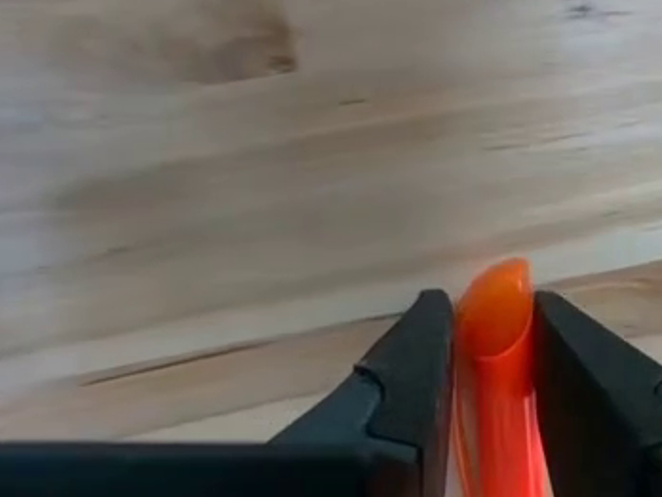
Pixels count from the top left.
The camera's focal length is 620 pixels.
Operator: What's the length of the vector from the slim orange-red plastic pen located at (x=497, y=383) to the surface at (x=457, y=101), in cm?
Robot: 5.1 centimeters.
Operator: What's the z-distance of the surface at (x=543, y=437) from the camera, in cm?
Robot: 9.0 centimeters.
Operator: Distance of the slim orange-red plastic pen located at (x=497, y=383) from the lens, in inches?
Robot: 4.0 inches.
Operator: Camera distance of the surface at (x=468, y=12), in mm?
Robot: 107 millimeters.
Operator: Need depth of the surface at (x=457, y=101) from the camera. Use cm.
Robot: 11.1 centimeters.
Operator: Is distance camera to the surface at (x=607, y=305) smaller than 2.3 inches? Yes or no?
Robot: No.
